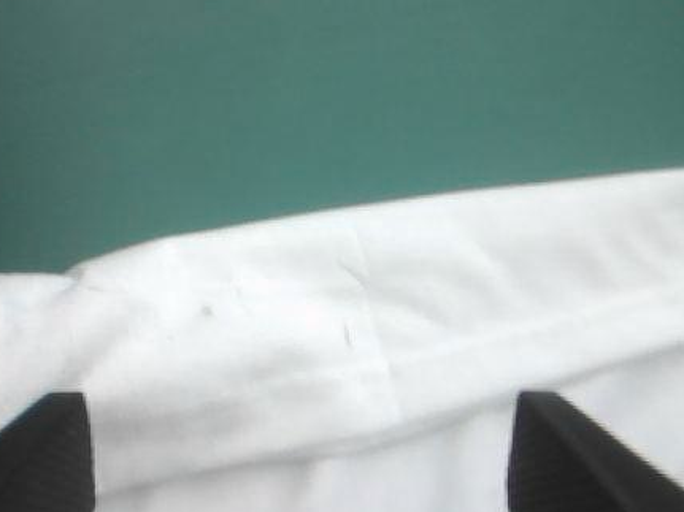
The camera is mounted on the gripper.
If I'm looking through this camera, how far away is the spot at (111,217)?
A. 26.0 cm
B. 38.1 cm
A
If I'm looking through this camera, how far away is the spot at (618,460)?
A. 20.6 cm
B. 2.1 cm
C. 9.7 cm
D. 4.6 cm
C
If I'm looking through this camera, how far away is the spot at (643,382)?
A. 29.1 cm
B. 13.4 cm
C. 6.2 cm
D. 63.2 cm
A
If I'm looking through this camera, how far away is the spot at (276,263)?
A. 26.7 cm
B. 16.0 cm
A
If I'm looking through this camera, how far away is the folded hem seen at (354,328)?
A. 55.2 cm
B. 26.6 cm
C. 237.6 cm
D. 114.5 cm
B
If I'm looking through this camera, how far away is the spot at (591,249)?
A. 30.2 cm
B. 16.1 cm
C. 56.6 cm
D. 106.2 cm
A
